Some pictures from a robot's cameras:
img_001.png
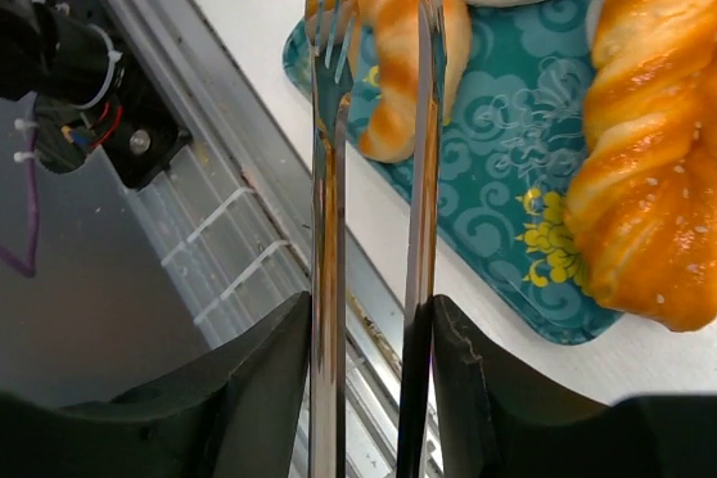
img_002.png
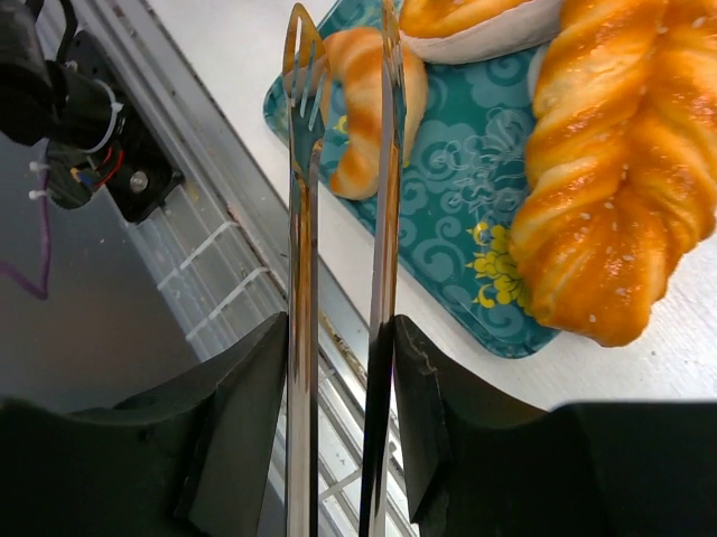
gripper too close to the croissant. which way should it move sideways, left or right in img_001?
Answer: left
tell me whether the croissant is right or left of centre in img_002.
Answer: right
